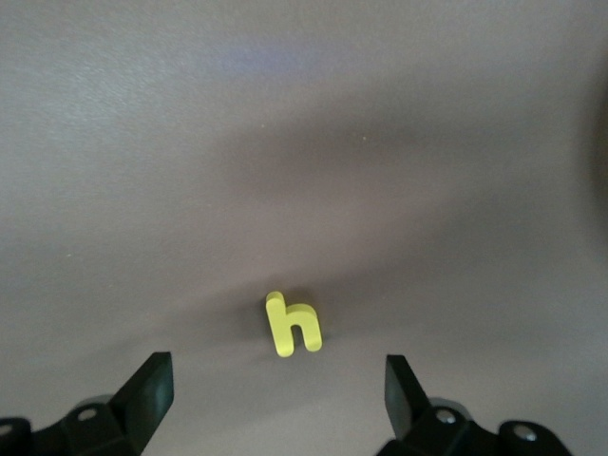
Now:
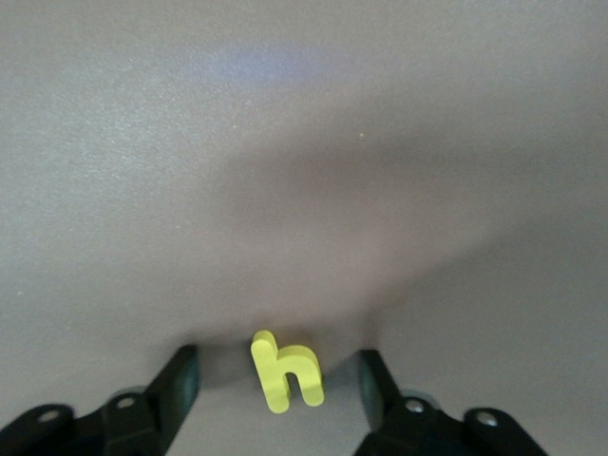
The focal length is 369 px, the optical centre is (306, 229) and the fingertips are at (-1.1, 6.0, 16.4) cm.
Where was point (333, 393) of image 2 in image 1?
[330, 341]
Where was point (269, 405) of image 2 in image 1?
[278, 349]
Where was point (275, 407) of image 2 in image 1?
[282, 351]
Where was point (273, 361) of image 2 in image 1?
[283, 315]
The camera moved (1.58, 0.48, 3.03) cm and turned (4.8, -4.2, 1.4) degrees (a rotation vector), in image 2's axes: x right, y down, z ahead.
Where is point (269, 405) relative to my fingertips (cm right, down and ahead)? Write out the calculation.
Match in image 1: (278, 349)
Lens distortion: small
Corrected for the turn = (278, 349) rotated by (-4.8, 4.2, -1.4) degrees = (308, 384)
Parallax in x = 308 - 269 = 39 px
Pixels from centre = 308 - 306 = 2 px
Depth = (focal length * move right - pixels from centre * move ahead) / parallax = (369 * 1.58 - 2 * 3.03) / 39 = (583.02 - 6.06) / 39 = 576.96 / 39 = 14.8 cm
Right of the camera = (x - centre x) * depth / focal length = (269 - 306) * 14.8 / 369 = -1.5 cm
Down from the camera = (y - centre y) * depth / focal length = (405 - 229) * 14.8 / 369 = 7.1 cm
From the fingertips = (right, down, depth) - fingertips = (-1.5, 7.1, 14.8) - (-1.1, 6.0, 16.4) = (-0.4, 1.1, -1.6) cm
Is that point where the fingertips would close? yes
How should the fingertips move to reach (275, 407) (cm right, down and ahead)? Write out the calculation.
Match in image 1: (282, 351)
Lens distortion: small
Corrected for the turn = (282, 351) rotated by (-4.8, 4.2, -1.4) degrees = (312, 386)
Parallax in x = 312 - 275 = 37 px
Pixels from centre = 312 - 306 = 6 px
Depth = (focal length * move right - pixels from centre * move ahead) / parallax = (369 * 1.58 - 6 * 3.03) / 37 = (583.02 - 18.18) / 37 = 564.84 / 37 = 15.3 cm
Right of the camera = (x - centre x) * depth / focal length = (275 - 306) * 15.3 / 369 = -1.3 cm
Down from the camera = (y - centre y) * depth / focal length = (407 - 229) * 15.3 / 369 = 7.4 cm
From the fingertips = (right, down, depth) - fingertips = (-1.3, 7.4, 15.3) - (-1.1, 6.0, 16.4) = (-0.2, 1.4, -1.1) cm
Is that point where the fingertips would close? maybe
